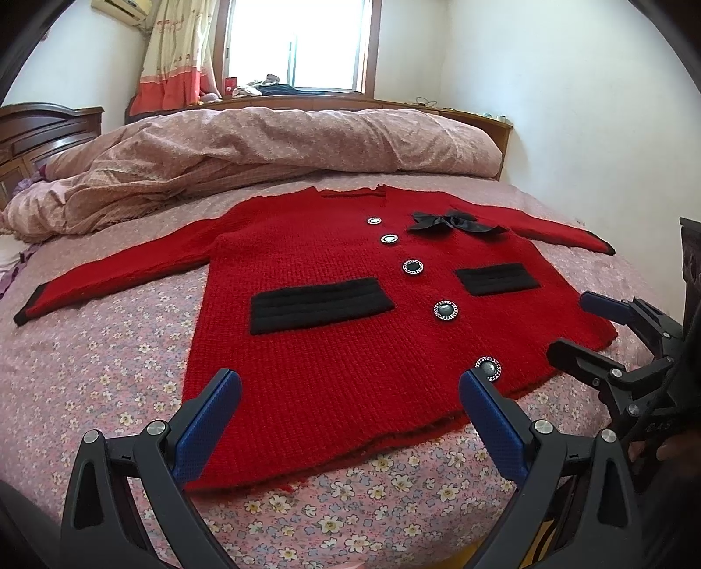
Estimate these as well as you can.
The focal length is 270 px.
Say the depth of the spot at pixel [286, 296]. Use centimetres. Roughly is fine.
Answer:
That's 23 centimetres.
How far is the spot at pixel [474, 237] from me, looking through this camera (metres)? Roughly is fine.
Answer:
Somewhere near 0.36 metres.
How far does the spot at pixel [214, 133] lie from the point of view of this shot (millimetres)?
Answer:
Its depth is about 417 millimetres.
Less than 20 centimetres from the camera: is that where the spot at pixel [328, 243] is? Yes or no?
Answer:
no
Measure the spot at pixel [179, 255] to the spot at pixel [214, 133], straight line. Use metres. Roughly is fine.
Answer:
It's about 0.31 metres.
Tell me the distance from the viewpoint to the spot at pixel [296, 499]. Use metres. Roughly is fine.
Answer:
It's roughly 0.12 metres from the lens.
